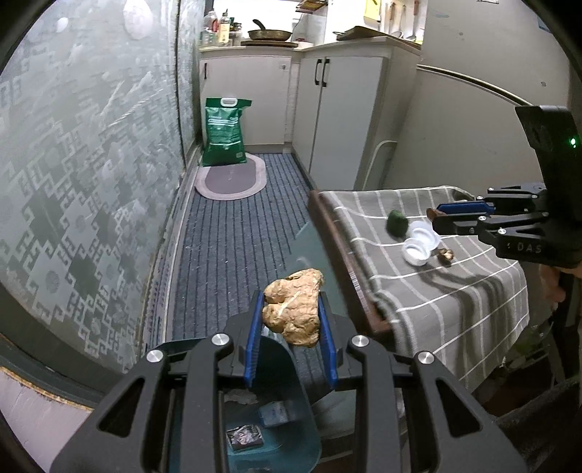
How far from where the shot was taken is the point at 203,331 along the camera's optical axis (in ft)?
1.803

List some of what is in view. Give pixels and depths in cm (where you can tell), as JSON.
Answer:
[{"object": "cups", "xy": [420, 243], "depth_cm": 21.4}, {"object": "crumpled tan paper ball", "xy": [294, 306], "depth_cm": 10.8}, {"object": "green bag", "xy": [224, 130], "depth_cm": 112.5}, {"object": "teal bin", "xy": [280, 437]}, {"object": "oval mat", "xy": [231, 178], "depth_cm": 113.2}]

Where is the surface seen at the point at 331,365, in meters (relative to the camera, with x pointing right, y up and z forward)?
(0.015, -0.045, 0.071)

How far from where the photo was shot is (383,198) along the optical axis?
0.251m

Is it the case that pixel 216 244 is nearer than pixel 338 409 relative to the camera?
No

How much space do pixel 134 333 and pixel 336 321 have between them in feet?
1.533

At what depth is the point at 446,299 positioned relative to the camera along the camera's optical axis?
14.4 cm

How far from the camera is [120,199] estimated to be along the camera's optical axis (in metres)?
0.362

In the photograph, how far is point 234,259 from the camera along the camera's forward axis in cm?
74.7

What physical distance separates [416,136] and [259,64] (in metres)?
1.032

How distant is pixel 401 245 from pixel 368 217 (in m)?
0.048

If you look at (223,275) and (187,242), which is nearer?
(223,275)

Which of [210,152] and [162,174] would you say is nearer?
[162,174]

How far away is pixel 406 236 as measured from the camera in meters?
0.226

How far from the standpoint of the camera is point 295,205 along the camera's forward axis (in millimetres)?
1002

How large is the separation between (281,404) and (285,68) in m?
1.485

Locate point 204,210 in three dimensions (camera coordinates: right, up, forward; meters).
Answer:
(-0.367, 0.136, 0.924)

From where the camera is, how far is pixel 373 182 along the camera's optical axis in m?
0.629
